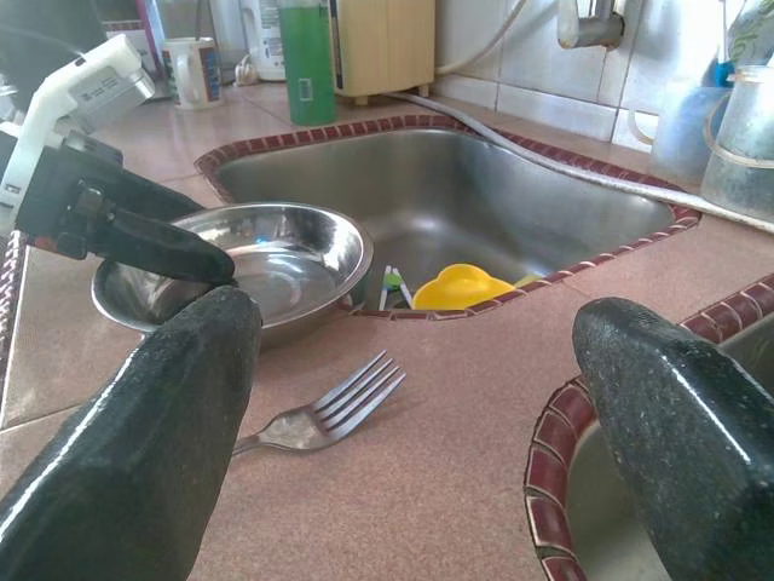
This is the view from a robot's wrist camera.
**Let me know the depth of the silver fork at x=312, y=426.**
around 7.7 in

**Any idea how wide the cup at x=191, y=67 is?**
around 2.8 in

